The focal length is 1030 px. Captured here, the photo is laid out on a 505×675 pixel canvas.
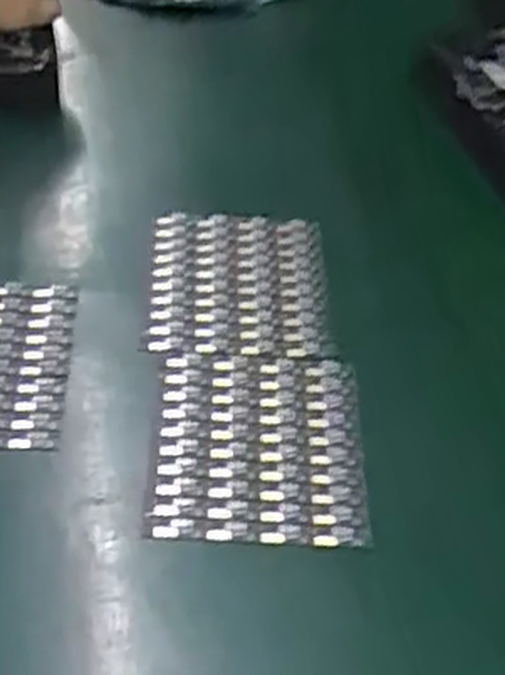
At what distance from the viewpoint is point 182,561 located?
14.62 inches

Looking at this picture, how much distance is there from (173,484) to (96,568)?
4.8 cm

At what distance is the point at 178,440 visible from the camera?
0.415 m

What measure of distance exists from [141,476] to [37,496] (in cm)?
4.0

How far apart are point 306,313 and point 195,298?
0.173 ft

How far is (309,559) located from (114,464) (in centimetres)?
8.6

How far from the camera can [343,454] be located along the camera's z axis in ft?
1.368

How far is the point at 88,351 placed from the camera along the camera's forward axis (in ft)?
1.508

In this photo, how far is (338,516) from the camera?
392mm

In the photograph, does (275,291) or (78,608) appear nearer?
(78,608)

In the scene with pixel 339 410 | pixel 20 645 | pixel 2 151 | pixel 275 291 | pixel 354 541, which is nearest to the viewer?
pixel 20 645

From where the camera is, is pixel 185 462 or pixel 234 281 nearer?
pixel 185 462

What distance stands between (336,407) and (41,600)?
151mm

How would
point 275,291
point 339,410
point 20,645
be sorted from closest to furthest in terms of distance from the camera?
point 20,645 → point 339,410 → point 275,291

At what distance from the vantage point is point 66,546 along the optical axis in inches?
14.73

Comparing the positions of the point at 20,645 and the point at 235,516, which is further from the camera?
the point at 235,516

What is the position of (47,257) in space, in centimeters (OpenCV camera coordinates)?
(-10.0, -3.8, 51.1)

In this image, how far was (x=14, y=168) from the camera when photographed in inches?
23.62

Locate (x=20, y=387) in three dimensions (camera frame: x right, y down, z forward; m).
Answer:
(-0.098, 0.021, 0.435)

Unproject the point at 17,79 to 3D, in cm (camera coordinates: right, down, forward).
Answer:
(-13.7, -14.9, 61.8)

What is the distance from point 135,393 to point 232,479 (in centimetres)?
6.4

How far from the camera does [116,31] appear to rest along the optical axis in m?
0.770

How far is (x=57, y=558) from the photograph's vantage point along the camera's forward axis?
371mm
